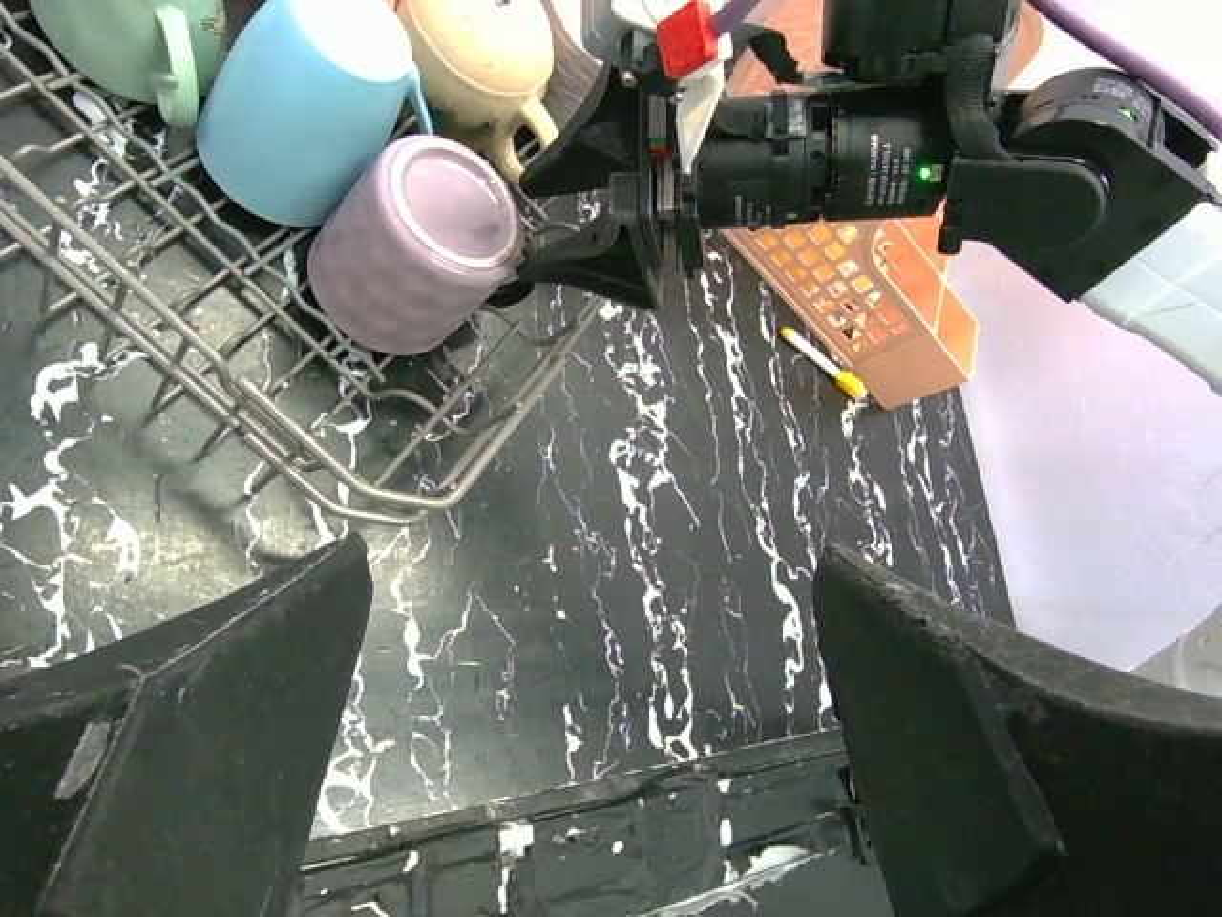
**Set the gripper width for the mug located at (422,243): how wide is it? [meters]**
Just about 0.079 m.

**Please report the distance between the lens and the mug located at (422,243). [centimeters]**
34.5 cm.

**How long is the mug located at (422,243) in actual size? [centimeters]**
Maybe 11.5 cm.

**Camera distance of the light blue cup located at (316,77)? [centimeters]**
About 32.6 cm from the camera.

